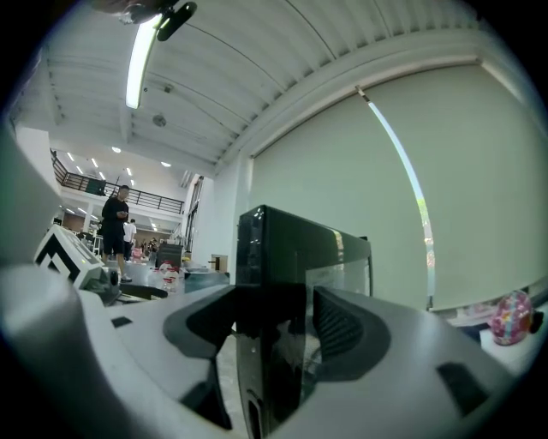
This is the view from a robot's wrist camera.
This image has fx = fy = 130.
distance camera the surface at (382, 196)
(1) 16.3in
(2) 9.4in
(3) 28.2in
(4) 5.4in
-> 3
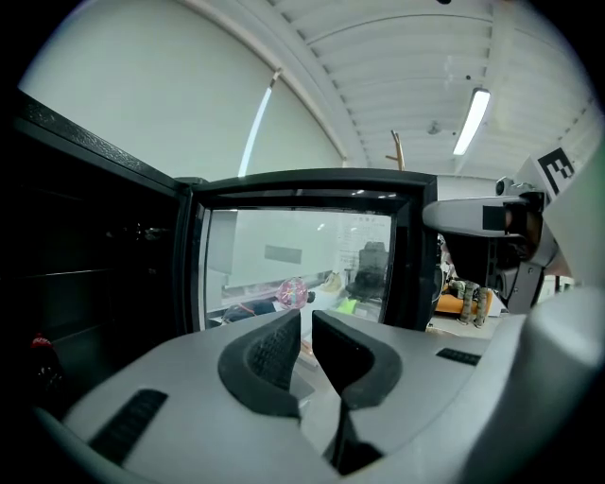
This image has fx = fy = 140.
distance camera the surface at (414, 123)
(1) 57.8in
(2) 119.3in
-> 1
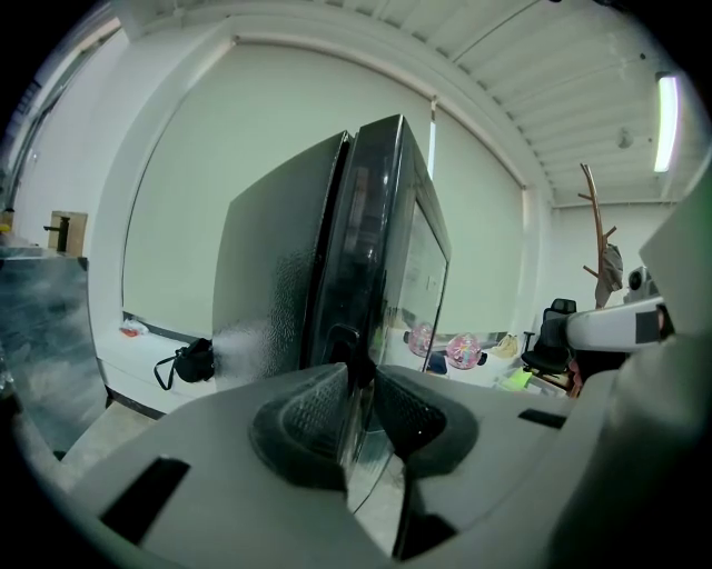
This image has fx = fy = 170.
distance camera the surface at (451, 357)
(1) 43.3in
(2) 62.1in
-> 1
